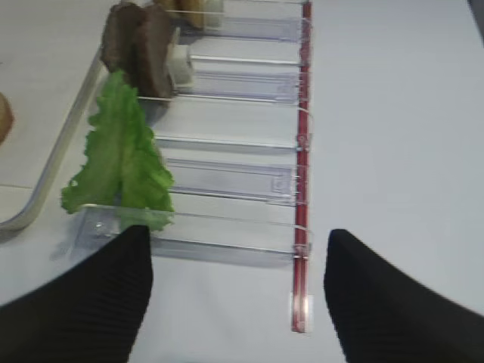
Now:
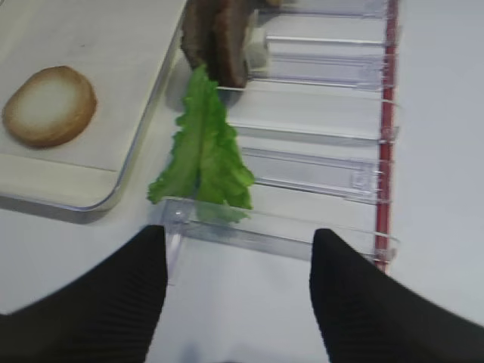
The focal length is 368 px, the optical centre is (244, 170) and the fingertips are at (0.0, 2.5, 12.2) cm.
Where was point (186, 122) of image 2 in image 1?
[102, 124]
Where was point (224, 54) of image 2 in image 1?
[145, 65]
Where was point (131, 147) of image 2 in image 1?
[49, 161]
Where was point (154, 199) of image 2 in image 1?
[70, 207]
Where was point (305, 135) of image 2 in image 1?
[229, 146]
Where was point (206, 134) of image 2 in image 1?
[126, 140]
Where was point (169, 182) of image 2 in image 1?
[84, 187]
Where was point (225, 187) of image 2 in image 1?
[146, 192]
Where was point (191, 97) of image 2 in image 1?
[107, 98]
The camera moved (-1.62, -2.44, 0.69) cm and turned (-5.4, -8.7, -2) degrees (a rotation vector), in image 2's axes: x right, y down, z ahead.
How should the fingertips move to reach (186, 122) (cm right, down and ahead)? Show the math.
Same point in image 1: (102, 124)
Lens distortion: small
Corrected for the turn = (102, 124) rotated by (5.4, 8.7, 2) degrees = (164, 87)
Disparity in y = 87 - 122 = -35 px
Pixels from centre = 87 - 170 = -83 px
Depth = (focal length × move down - pixels from centre × move ahead) / disparity = (368 × (-2.44) - (-83) × 0.69) / (-35) = (-897.92 - (-57.27)) / (-35) = -840.65 / (-35) = 24.0 cm
Right of the camera = (x - centre x) × depth / focal length = (186 - 244) × 24.0 / 368 = -3.8 cm
Down from the camera = (y - centre y) × depth / focal length = (122 - 170) × 24.0 / 368 = -3.1 cm
Offset = (right, down, depth) - fingertips = (-3.8, -3.1, 24.0) - (0.0, 2.5, 12.2) = (-3.8, -5.6, 11.8) cm
Would closing now pinch that exact spot? no
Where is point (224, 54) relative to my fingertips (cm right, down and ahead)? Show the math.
Same point in image 1: (145, 65)
Lens distortion: small
Corrected for the turn = (145, 65) rotated by (5.4, 8.7, 2) degrees = (205, 27)
Disparity in y = 27 - 54 = -27 px
Pixels from centre = 27 - 170 = -143 px
Depth = (focal length × move down - pixels from centre × move ahead) / disparity = (368 × (-2.44) - (-143) × 0.69) / (-27) = (-897.92 - (-98.67)) / (-27) = -799.25 / (-27) = 29.6 cm
Right of the camera = (x - centre x) × depth / focal length = (224 - 244) × 29.6 / 368 = -1.6 cm
Down from the camera = (y - centre y) × depth / focal length = (54 - 170) × 29.6 / 368 = -9.3 cm
Offset = (right, down, depth) - fingertips = (-1.6, -9.3, 29.6) - (0.0, 2.5, 12.2) = (-1.6, -11.8, 17.4) cm
Would closing now pinch that exact spot? no
